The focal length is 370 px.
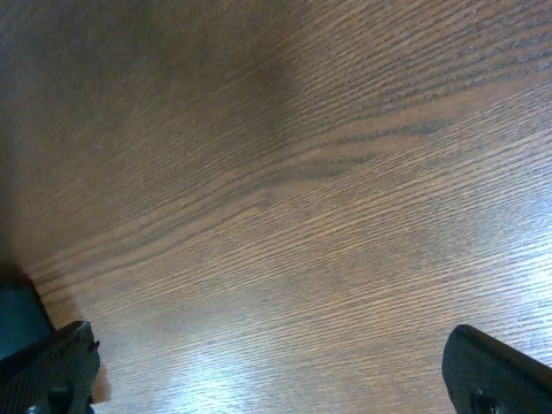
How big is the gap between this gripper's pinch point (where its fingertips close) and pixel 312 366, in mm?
157

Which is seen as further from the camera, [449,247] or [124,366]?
[124,366]

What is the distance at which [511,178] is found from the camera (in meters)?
0.174

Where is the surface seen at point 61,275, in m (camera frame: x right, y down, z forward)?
(-0.167, 0.053, 0.286)

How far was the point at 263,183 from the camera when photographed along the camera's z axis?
213mm

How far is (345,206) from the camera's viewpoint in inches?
7.94

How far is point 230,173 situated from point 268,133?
3.3 centimetres

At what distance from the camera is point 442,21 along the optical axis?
0.543 feet

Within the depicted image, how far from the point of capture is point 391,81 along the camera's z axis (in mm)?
178

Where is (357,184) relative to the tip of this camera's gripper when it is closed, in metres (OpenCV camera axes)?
(0.044, -0.046, 0.102)

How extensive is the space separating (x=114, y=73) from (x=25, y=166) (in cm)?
10.8

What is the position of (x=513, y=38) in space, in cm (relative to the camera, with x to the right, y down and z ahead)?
(10.2, -7.2, 15.9)

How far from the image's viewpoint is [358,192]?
0.198 meters

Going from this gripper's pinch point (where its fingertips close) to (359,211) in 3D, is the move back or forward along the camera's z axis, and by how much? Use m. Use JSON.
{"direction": "forward", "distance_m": 0.105}

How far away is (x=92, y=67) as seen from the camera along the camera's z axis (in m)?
0.228

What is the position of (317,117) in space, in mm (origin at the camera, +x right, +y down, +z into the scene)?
(22, -46, 194)

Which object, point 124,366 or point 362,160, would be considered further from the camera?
point 124,366

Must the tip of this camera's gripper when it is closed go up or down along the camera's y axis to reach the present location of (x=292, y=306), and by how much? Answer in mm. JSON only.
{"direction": "down", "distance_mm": 26}

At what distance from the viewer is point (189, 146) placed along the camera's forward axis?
0.221 meters

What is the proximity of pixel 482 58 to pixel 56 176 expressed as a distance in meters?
0.269

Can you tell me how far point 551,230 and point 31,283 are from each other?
0.356 metres

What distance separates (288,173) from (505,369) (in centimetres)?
14.8

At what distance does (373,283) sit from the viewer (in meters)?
0.208

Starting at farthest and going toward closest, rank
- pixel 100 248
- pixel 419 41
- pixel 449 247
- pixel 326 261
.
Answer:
pixel 100 248 → pixel 326 261 → pixel 449 247 → pixel 419 41

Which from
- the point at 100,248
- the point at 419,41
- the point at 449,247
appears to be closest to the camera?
the point at 419,41

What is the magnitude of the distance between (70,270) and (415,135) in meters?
0.260

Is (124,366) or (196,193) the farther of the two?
(124,366)
